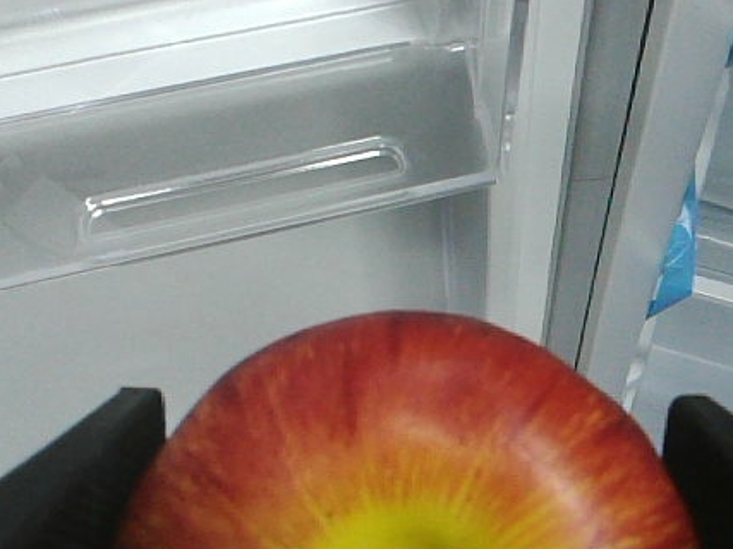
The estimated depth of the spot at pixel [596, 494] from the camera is 9 cm.
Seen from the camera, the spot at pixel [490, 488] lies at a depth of 9 cm.
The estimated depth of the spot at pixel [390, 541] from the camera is 9 cm.
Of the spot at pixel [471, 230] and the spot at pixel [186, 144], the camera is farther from the spot at pixel [471, 230].
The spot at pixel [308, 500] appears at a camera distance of 9 cm.
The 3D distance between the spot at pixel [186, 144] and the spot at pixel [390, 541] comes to 16 cm.
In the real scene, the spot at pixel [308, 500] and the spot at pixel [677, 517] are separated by 4 cm, point to point.
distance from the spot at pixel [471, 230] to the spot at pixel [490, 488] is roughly 26 cm
